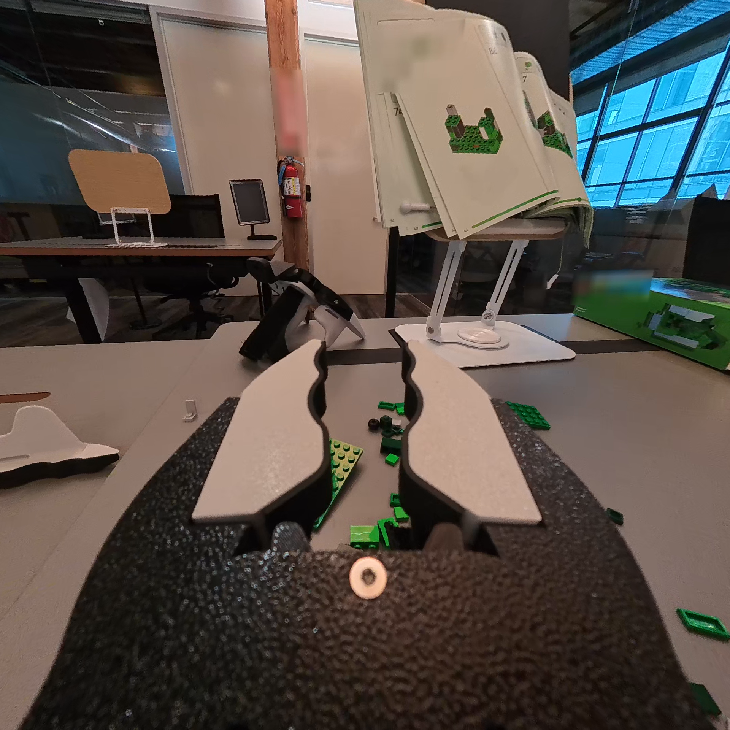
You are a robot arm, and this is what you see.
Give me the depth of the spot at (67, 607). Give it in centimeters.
14.0 cm
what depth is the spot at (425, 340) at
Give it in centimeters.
45.8 cm
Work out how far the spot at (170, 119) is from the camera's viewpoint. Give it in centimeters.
289.3 cm
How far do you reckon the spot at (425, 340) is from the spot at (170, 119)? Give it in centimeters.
384.9 cm
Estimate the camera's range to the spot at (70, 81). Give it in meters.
2.839 m
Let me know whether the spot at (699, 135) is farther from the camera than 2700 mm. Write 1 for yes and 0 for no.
1
